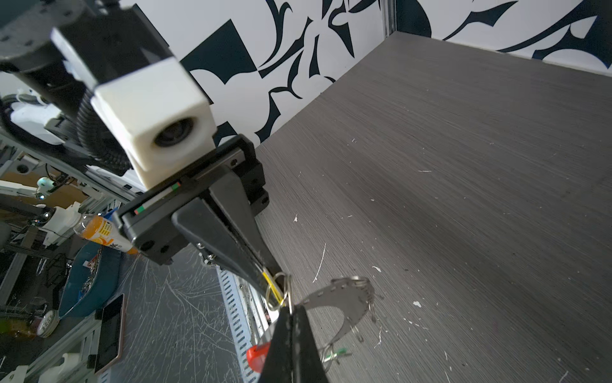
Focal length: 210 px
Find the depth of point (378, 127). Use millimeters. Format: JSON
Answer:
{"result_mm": 547}
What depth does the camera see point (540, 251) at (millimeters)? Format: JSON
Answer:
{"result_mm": 309}
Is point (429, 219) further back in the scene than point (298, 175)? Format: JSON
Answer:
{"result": false}
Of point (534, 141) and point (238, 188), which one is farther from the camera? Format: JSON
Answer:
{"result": "point (534, 141)"}
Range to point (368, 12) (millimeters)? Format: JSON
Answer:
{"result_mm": 710}
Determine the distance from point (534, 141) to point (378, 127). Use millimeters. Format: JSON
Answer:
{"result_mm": 279}
